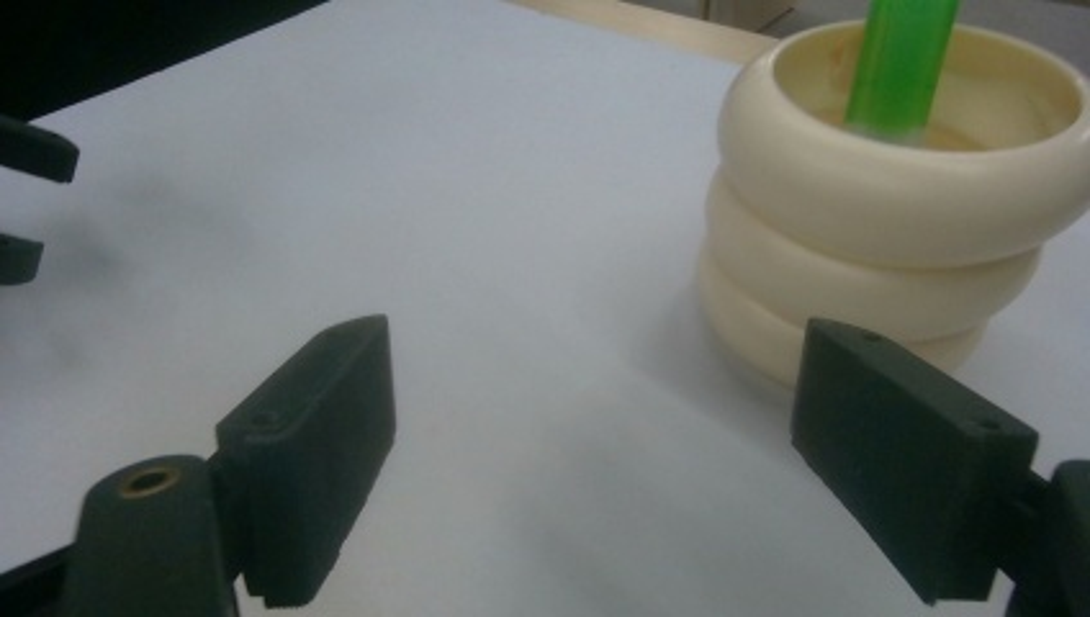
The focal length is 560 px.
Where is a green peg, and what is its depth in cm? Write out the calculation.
Position in the image: (901, 65)
Edge pixels: (860, 56), (940, 76)
Apparent size = sqrt((940 - 860)^2 + (76 - 56)^2) = 82 px
True size ≈ 2.4 cm
Distance from the camera = focal length * true size / apparent size = 560 * 2.4 / 82 = 16.4 cm
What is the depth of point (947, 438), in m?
0.068
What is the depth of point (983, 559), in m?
0.068
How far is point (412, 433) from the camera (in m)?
0.216
